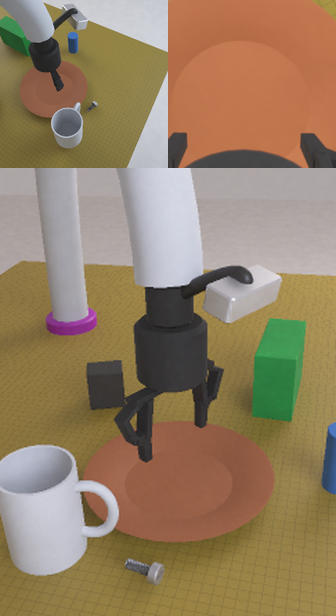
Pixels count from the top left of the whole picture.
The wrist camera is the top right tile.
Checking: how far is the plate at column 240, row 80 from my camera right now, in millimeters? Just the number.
229
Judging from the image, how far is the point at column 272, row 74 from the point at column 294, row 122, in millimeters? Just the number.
48
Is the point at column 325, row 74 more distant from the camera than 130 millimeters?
yes
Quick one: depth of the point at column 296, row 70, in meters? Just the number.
0.229
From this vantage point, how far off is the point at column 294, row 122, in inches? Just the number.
9.5
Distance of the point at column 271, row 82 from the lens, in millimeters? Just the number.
231
